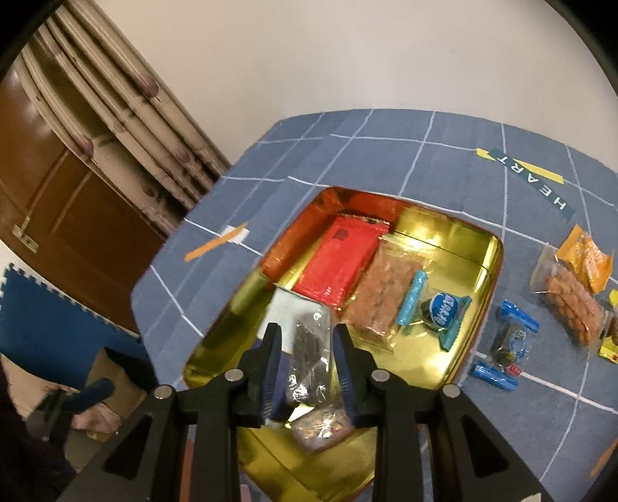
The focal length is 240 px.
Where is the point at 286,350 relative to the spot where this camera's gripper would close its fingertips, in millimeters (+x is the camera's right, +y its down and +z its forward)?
(-16, 31, 54)

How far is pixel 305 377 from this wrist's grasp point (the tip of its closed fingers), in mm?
48

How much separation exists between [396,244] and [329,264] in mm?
65

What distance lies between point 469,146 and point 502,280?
0.206 m

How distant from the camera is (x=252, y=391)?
70 mm

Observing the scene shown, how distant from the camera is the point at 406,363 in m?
0.159

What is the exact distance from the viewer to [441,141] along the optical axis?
262mm

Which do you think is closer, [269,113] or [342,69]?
[342,69]

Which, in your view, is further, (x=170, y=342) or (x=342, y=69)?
(x=342, y=69)

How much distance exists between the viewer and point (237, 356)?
0.731 feet

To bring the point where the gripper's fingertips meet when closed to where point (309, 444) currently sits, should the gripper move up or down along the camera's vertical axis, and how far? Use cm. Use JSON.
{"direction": "down", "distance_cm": 8.8}

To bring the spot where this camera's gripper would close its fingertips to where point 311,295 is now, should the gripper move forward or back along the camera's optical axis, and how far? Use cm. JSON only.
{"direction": "forward", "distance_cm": 8.2}

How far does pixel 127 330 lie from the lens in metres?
1.010

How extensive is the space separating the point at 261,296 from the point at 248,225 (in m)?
0.134

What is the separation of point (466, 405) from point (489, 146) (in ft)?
1.115

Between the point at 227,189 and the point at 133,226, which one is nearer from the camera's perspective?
the point at 227,189

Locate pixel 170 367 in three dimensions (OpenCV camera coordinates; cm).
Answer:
(-17.8, 13.2, 25.8)

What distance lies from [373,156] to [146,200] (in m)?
0.893

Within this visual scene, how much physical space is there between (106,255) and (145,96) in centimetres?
69.9

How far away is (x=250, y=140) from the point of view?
728 mm

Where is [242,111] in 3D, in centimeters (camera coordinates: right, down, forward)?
(-19.1, -48.2, 59.9)

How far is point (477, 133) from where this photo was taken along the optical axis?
0.241 m

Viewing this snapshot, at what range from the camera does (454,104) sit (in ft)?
0.874

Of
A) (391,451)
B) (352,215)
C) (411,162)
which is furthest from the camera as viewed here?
(411,162)

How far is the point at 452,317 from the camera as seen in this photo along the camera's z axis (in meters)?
0.142

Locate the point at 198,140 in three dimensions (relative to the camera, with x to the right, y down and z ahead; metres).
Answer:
(-0.452, -0.541, 0.834)

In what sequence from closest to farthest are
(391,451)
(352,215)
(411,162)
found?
(391,451) < (352,215) < (411,162)
